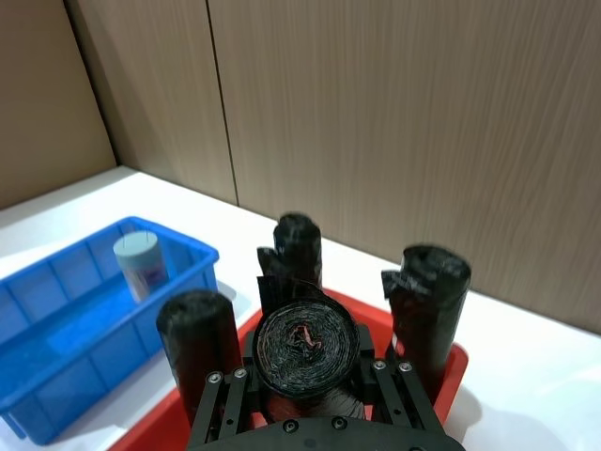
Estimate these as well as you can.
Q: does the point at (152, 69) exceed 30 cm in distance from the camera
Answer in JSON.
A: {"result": true}
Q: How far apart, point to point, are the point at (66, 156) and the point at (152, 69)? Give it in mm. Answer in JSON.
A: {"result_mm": 299}
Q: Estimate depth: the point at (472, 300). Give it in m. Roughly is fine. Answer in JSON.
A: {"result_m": 0.45}
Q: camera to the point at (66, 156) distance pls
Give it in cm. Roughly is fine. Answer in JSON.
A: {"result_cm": 78}
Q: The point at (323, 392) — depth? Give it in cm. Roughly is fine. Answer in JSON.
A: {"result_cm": 13}
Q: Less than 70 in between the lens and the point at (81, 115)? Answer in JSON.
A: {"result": true}
